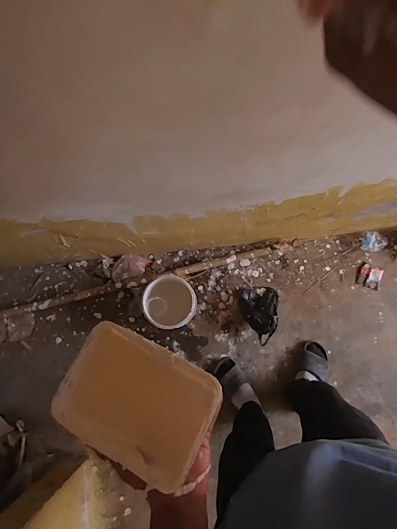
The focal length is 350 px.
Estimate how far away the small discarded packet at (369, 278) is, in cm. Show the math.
Endpoints: (358, 272), (381, 281)
Real size ~ 9.7 cm
Size in pixels = sqrt((381 - 358)**2 + (281 - 272)**2) = 25 px
Depth = focal length * real size / size in pixels = 350 * 9.7 / 25 = 135.8 cm
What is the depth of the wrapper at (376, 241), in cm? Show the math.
Endpoints: (362, 241), (388, 241)
Real size ~ 10.4 cm
Size in pixels = 388 - 362 = 26 px
Depth = focal length * real size / size in pixels = 350 * 10.4 / 26 = 140.0 cm
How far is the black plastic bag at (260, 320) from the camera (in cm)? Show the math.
Endpoints: (261, 286), (261, 346)
Real size ~ 22.2 cm
Size in pixels = 346 - 286 = 60 px
Depth = focal length * real size / size in pixels = 350 * 22.2 / 60 = 129.5 cm
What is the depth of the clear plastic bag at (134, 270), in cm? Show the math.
Endpoints: (111, 272), (151, 260)
Real size ~ 16.7 cm
Size in pixels = sqrt((151 - 111)**2 + (272 - 260)**2) = 42 px
Depth = focal length * real size / size in pixels = 350 * 16.7 / 42 = 139.2 cm
